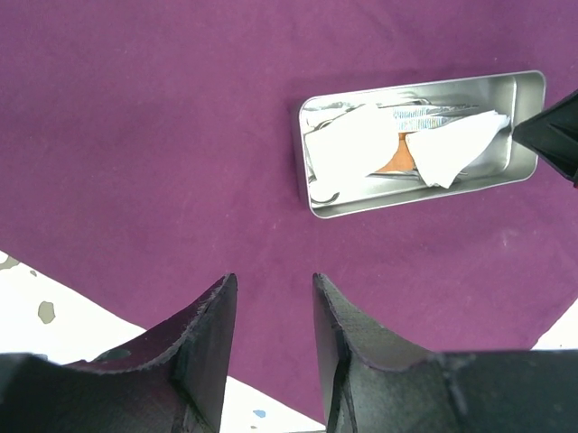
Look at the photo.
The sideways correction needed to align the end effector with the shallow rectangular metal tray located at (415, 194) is 4 inches to the right.
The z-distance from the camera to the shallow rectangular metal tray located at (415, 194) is 12 inches.
